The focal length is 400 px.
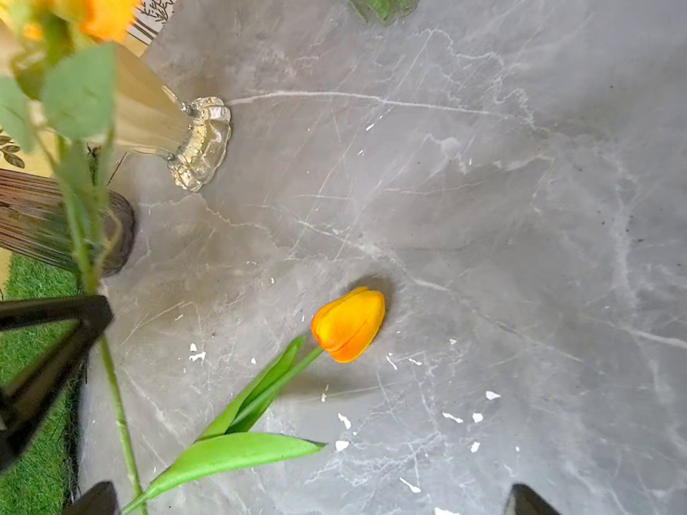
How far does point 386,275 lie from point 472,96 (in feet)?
0.367

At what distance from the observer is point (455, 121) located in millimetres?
256

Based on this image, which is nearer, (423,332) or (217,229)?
(423,332)

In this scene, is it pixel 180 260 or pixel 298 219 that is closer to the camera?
pixel 298 219

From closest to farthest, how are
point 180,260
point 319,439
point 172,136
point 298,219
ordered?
point 319,439, point 298,219, point 172,136, point 180,260

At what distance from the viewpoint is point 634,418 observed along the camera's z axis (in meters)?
0.177

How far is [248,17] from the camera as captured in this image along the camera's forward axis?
416 millimetres

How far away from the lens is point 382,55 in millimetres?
301

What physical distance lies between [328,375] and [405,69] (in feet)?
0.659

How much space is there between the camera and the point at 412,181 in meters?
0.262

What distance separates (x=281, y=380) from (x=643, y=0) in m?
0.276

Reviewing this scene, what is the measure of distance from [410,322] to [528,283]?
0.065 meters

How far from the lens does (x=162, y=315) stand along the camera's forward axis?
15.14 inches

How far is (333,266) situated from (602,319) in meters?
0.153

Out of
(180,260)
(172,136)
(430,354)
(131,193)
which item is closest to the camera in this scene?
(430,354)

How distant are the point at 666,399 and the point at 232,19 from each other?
1.533 feet

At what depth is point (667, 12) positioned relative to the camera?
209 millimetres

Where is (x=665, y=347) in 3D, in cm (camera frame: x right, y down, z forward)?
(13.2, 3.5, 17.8)

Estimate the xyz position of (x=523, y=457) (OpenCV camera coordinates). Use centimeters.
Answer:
(8.3, 8.8, 19.4)

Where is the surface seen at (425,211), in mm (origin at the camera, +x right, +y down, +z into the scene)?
(49, -26, 252)

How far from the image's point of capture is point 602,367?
187 mm

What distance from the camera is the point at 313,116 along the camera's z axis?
32.7 cm

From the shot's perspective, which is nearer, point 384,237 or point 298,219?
point 384,237
